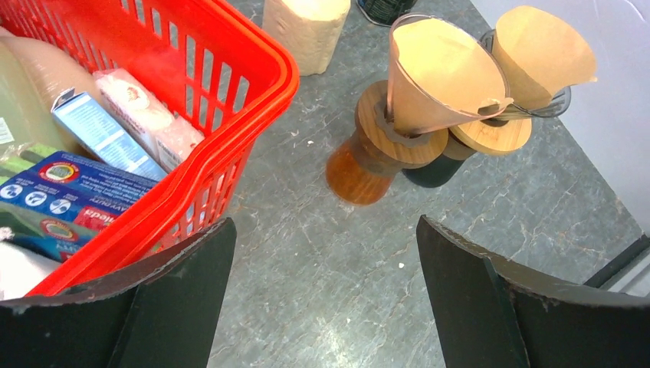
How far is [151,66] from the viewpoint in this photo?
0.271m

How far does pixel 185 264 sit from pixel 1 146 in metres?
0.275

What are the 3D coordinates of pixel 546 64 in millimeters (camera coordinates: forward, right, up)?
(289, 191, 107)

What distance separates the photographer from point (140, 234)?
140 millimetres

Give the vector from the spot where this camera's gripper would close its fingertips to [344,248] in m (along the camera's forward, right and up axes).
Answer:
(0.263, 0.019, -0.060)

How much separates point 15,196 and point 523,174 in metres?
0.627

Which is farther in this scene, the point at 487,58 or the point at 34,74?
the point at 34,74

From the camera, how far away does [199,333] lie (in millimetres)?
107

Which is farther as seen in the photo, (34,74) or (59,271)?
(34,74)

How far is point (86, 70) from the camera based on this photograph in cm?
34.9

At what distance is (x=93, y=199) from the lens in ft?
0.783

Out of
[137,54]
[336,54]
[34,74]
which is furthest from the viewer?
[336,54]

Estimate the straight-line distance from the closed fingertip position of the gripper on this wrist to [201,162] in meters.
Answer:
0.066

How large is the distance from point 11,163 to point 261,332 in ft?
0.856

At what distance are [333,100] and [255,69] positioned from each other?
0.999 ft

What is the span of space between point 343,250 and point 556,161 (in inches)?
17.45

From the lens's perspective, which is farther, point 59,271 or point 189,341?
point 59,271

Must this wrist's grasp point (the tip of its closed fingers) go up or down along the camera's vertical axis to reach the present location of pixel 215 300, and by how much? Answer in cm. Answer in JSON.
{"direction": "down", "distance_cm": 2.4}

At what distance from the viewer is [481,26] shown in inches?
27.04

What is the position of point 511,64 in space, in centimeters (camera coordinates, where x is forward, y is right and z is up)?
(28.2, 15.6, 10.3)

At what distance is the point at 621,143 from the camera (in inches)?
23.97

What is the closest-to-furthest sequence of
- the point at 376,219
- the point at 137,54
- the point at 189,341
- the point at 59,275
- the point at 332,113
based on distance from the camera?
the point at 189,341 → the point at 59,275 → the point at 137,54 → the point at 376,219 → the point at 332,113

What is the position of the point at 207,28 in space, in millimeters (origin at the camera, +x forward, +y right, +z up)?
(205, -76, 97)

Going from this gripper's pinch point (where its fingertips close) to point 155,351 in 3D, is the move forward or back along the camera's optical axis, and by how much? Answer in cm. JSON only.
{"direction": "back", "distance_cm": 6.9}

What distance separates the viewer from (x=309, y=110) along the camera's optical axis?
0.480 metres

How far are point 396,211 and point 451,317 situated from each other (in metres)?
0.349

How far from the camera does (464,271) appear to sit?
0.097m
